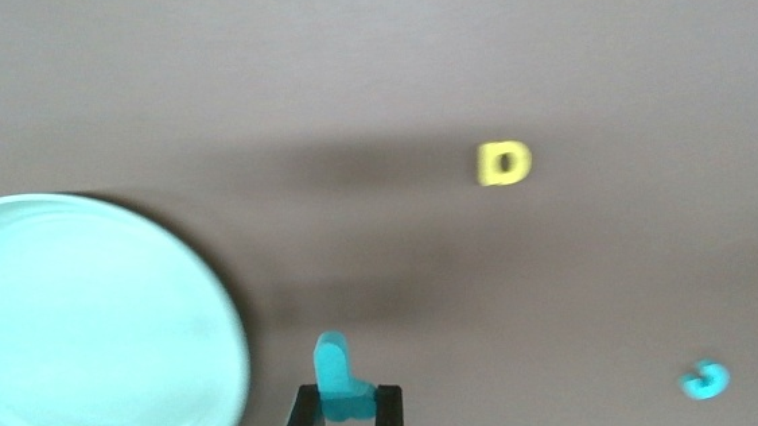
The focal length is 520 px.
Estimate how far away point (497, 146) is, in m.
0.290
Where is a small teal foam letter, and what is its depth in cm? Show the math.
Location: (339, 382)
Opposite edges: (336, 331), (351, 418)
Span in the image = √((351 - 336)² + (418 - 331)²) = 88 px
True span ≈ 2.4 cm
Depth = focal length · true span / span in the image = 520 · 2.4 / 88 = 14.2 cm
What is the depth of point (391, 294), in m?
0.316
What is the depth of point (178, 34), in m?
0.273
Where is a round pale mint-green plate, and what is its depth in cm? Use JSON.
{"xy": [82, 347], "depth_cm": 31.1}
